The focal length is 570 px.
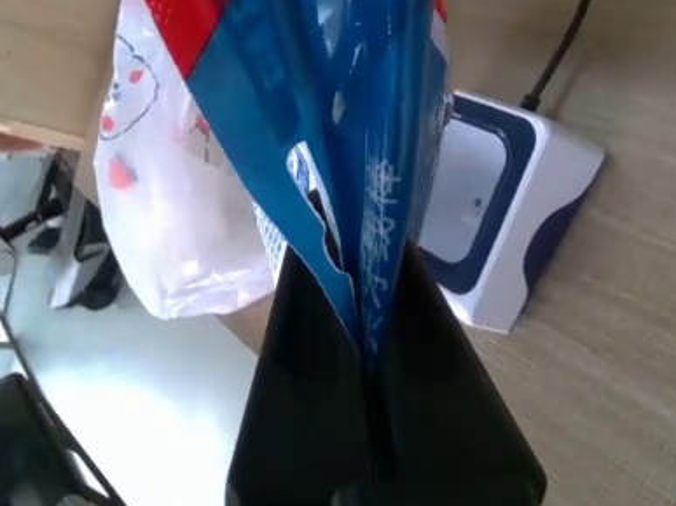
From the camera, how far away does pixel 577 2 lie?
29.3 cm

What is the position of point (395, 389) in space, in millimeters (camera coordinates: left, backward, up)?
(-7, -78, -18)

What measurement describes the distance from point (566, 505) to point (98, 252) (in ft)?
6.07

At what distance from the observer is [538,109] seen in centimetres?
29.9

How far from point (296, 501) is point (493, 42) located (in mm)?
305

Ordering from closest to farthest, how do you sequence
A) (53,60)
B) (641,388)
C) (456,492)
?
(456,492) < (641,388) < (53,60)

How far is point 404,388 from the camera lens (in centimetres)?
7.8

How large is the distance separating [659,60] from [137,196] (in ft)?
1.13

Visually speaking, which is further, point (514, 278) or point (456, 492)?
point (514, 278)

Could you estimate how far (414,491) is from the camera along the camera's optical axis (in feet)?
0.21

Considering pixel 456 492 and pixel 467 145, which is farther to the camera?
pixel 467 145

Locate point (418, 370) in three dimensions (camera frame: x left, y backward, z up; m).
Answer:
(-0.011, -0.080, -0.016)

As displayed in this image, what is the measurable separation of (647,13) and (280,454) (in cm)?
28.4

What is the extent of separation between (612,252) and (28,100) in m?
0.68

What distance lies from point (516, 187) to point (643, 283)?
0.07 metres

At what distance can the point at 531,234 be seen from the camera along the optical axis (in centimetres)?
27.3

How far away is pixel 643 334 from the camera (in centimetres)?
25.5

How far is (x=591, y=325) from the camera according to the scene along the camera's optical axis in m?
0.27

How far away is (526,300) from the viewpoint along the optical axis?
29.0 cm

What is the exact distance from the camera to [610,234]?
0.27m

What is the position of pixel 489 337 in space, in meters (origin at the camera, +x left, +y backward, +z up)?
(-0.076, -0.301, -0.043)

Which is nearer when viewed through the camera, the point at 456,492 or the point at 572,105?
the point at 456,492

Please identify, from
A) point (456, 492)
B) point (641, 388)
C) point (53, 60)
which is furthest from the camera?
point (53, 60)
